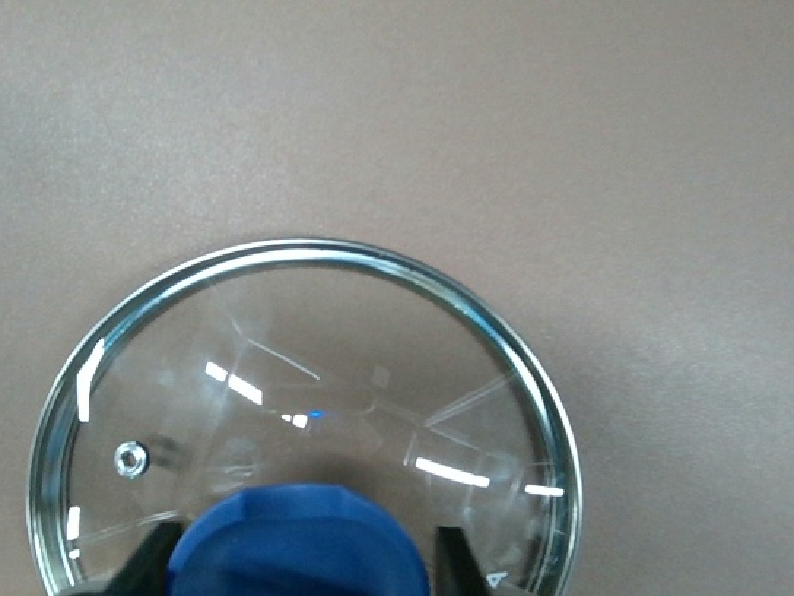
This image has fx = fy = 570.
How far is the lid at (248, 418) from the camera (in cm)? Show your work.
True span ≈ 16.4 cm
Edges: (43, 414), (568, 426)
Apparent span = √((568 - 43)² + (426 - 414)²) = 525 px
Distance = focal length · true span / apparent span = 570 · 16.4 / 525 = 17.8 cm
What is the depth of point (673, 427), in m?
0.181
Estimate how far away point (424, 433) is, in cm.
17.9
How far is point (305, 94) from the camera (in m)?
0.164
